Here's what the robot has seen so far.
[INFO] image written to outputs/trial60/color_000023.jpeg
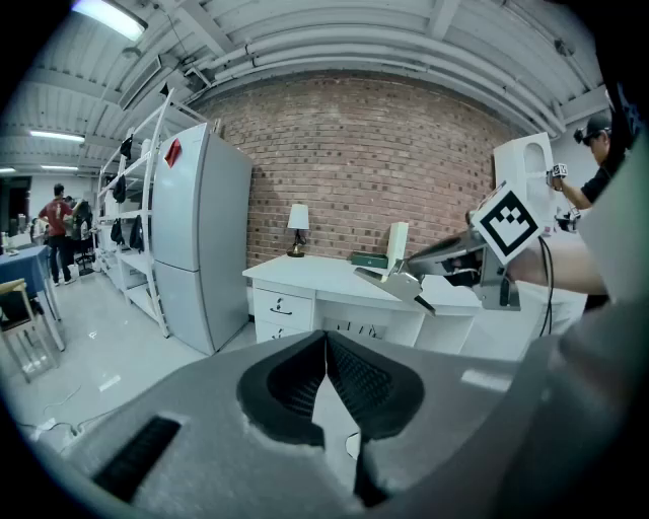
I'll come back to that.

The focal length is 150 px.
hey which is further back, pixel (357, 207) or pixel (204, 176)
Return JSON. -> {"value": "pixel (357, 207)"}
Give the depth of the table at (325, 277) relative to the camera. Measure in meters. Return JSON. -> {"value_m": 0.776}
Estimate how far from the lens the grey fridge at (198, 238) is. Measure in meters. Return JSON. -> {"value_m": 0.730}
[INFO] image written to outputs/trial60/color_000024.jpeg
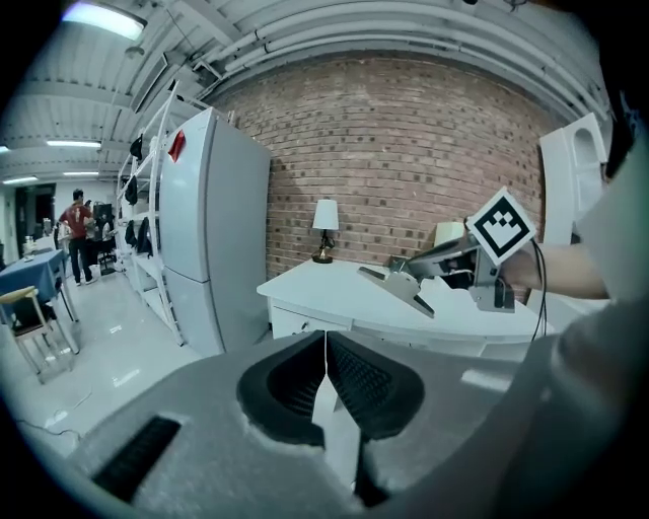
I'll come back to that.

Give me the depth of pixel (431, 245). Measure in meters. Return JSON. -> {"value_m": 0.858}
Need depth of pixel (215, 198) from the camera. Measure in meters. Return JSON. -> {"value_m": 0.634}
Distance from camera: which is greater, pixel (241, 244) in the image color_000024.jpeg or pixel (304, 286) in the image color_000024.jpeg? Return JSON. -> {"value": "pixel (241, 244) in the image color_000024.jpeg"}
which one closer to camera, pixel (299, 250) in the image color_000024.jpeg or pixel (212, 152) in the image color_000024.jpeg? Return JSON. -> {"value": "pixel (212, 152) in the image color_000024.jpeg"}
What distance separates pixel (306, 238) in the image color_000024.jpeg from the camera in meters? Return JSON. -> {"value_m": 1.083}
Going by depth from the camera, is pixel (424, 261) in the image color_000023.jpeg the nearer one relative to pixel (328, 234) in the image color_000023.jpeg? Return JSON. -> {"value": true}
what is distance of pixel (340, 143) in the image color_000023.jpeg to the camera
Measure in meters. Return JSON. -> {"value_m": 1.038}
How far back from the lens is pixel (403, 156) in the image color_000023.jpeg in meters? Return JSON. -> {"value_m": 0.992}
